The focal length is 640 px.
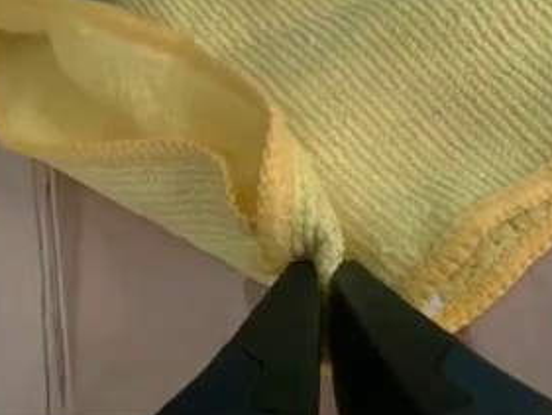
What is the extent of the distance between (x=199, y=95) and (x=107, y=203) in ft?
0.121

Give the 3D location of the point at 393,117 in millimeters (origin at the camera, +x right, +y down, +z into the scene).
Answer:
(25, -19, 136)

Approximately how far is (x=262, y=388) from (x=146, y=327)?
0.280 feet

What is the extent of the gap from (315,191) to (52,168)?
0.076m

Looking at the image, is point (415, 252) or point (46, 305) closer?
point (415, 252)

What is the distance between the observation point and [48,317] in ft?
0.505

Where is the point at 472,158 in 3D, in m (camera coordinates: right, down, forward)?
(0.039, -0.010, 0.129)

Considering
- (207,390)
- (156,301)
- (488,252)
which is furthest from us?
(156,301)

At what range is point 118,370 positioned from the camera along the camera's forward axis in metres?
0.143

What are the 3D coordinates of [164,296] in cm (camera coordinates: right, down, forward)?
(-2.6, 2.0, 14.6)

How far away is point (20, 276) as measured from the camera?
16.0cm

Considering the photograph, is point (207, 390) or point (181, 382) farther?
point (181, 382)

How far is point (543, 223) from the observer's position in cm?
12.2

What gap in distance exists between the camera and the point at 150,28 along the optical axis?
0.505 feet

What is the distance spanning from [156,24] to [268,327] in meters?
0.101

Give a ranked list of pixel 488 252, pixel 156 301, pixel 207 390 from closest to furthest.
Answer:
pixel 207 390 < pixel 488 252 < pixel 156 301

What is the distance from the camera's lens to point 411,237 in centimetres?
12.8

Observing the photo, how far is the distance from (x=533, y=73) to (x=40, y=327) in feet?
0.411

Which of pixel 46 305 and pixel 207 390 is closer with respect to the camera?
pixel 207 390

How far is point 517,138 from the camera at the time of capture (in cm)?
12.7

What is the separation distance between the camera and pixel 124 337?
0.146m

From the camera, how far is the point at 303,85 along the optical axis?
0.471 ft

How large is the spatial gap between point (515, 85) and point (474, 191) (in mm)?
24
